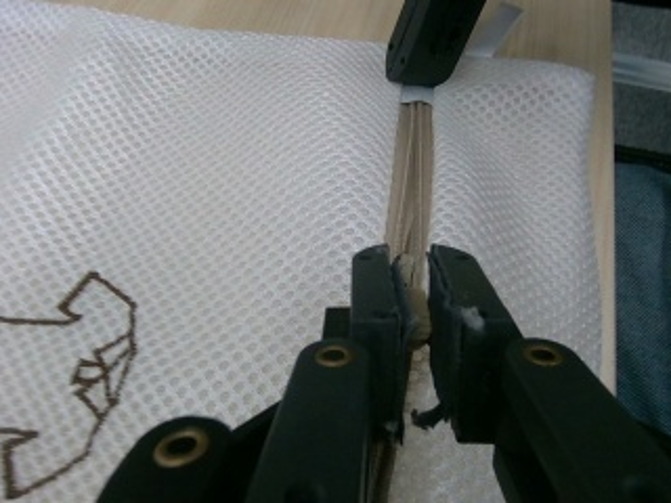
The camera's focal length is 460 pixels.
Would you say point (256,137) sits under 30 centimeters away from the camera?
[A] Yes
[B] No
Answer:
[A]
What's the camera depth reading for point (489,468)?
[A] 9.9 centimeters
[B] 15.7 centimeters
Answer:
[A]
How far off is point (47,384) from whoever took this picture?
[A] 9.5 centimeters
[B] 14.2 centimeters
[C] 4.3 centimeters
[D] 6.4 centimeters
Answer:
[B]
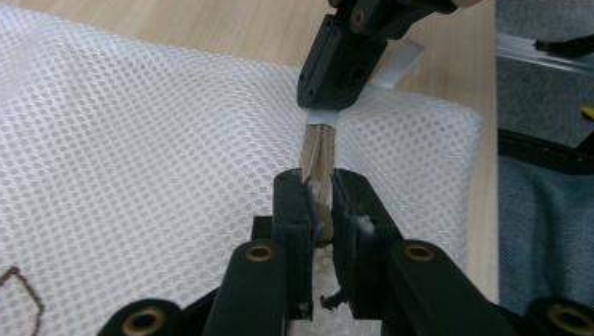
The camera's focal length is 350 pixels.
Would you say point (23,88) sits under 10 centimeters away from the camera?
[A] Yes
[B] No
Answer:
[B]
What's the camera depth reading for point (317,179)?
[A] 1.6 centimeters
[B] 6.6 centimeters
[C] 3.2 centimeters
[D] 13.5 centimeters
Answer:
[D]
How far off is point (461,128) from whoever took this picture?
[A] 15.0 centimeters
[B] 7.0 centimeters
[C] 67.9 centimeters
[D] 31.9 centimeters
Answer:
[A]
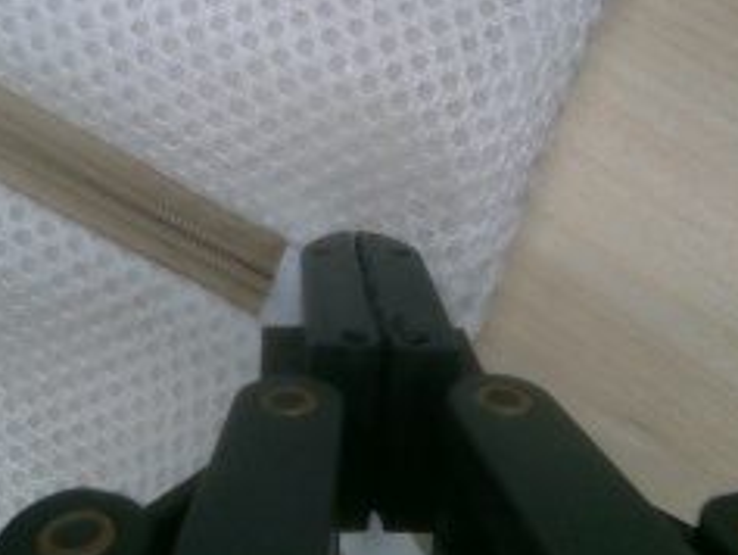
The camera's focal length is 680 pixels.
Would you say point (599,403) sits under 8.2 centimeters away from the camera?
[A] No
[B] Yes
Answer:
[A]
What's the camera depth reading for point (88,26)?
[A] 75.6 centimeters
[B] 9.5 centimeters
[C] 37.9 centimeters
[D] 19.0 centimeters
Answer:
[B]
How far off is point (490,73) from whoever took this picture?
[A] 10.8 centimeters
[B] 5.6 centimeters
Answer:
[A]
